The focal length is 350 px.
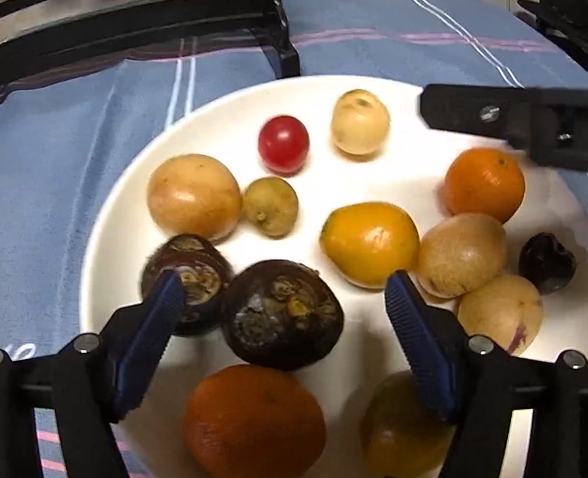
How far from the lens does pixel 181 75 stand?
0.273 m

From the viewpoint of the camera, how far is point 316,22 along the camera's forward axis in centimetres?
32.3

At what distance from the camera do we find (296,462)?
91mm

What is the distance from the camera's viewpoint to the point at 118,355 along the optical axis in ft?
0.236

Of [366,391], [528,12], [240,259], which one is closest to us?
[366,391]

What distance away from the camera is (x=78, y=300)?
0.149m

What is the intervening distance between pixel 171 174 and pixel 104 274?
0.178 ft

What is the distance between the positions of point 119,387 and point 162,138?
14.1cm

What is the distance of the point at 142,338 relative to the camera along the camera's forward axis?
0.262 ft

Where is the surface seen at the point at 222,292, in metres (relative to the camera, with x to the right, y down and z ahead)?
(-0.028, 0.021, 0.134)

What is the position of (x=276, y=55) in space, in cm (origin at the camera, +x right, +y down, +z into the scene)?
(-1.4, -15.2, 26.3)

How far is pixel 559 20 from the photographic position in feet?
2.245

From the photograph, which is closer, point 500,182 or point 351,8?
point 500,182

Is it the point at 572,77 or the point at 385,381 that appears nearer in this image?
the point at 385,381

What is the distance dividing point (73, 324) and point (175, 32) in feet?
0.845

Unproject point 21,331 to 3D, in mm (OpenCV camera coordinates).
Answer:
(-135, 54, 134)

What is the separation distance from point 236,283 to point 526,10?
1394 mm

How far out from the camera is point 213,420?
9.0 cm

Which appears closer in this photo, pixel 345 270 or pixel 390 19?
pixel 345 270

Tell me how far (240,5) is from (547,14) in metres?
1.082

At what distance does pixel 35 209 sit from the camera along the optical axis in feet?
0.576

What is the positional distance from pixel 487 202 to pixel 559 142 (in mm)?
92

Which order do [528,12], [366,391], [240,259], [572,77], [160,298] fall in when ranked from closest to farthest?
[160,298]
[366,391]
[240,259]
[572,77]
[528,12]
